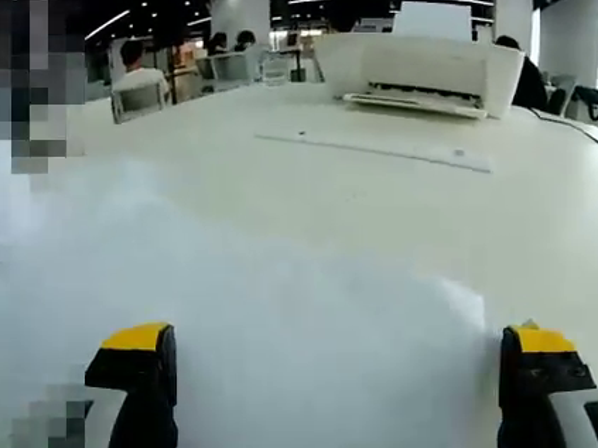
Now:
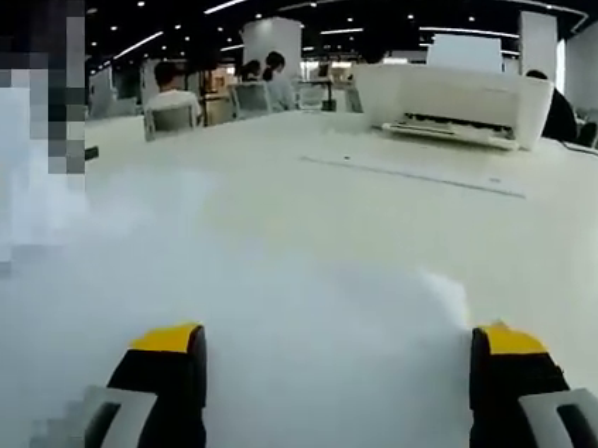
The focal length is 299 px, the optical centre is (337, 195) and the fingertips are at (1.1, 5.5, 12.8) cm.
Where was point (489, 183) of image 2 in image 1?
[454, 156]
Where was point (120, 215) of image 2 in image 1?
[88, 207]
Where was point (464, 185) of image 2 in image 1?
[430, 160]
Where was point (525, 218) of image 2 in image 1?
[497, 193]
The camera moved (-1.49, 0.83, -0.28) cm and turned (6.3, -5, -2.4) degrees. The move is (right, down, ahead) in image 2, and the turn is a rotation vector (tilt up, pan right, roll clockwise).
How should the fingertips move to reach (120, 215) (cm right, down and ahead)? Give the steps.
Same point in image 1: (88, 207)
Lens distortion: too large to triangulate
Estimated depth ≈ 22.7 cm
Right of the camera ≈ -20.4 cm
Down from the camera ≈ 1.8 cm
From the fingertips = (right, down, depth) − fingertips = (-20.4, 1.8, 22.7) − (1.1, 5.5, 12.8) = (-21.5, -3.7, 9.9) cm
Is that point where the fingertips would close? no
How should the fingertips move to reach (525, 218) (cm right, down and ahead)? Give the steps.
Same point in image 1: (497, 193)
Lens distortion: too large to triangulate
Estimated depth ≈ 22.9 cm
Right of the camera ≈ 16.8 cm
Down from the camera ≈ 2.0 cm
From the fingertips = (right, down, depth) − fingertips = (16.8, 2.0, 22.9) − (1.1, 5.5, 12.8) = (15.7, -3.5, 10.1) cm
Is that point where the fingertips would close? no
